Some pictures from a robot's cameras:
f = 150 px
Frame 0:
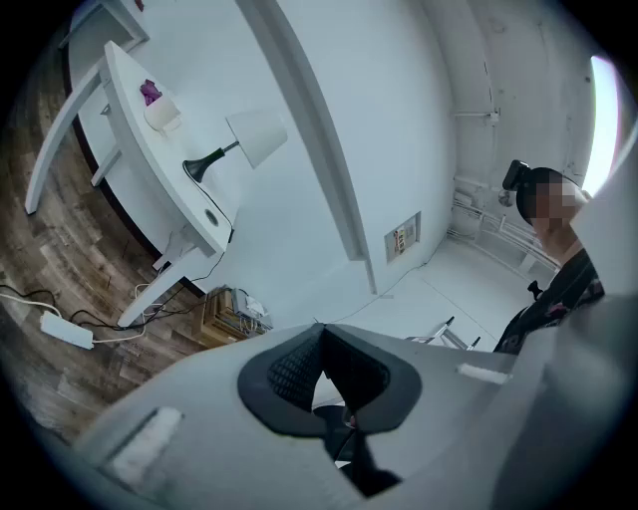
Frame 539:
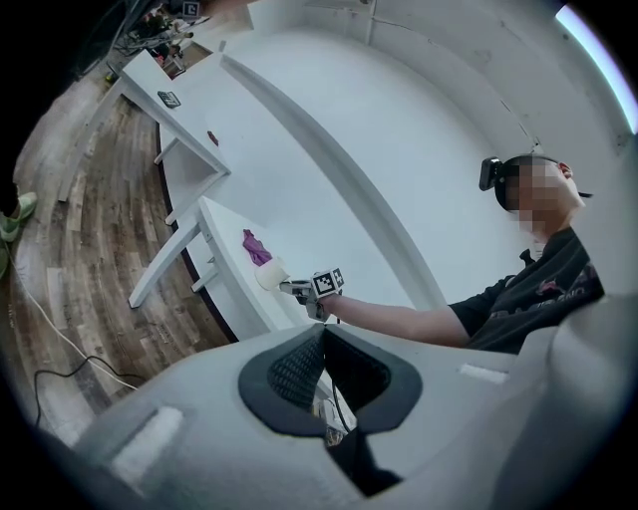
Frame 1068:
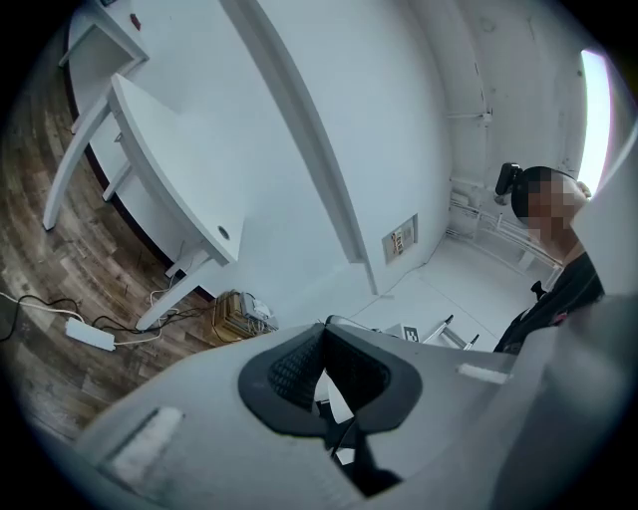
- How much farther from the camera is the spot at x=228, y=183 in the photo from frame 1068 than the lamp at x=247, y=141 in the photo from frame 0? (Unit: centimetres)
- 41.9 centimeters
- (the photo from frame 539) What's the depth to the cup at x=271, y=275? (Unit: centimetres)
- 45.1 centimeters
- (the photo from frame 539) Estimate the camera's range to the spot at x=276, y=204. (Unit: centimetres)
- 98.8 centimeters
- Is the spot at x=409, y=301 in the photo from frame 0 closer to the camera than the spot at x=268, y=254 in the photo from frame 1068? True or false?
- False
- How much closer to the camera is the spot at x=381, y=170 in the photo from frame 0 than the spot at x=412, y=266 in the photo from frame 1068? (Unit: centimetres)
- 79.4 centimeters
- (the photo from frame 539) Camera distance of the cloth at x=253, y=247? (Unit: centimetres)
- 52.3 centimeters
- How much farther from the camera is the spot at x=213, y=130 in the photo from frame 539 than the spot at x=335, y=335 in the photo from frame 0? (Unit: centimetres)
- 93.4 centimeters
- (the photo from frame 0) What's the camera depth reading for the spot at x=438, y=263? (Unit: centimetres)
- 171.5 centimeters
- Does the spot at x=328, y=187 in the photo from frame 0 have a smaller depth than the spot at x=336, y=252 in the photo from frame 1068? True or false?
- True
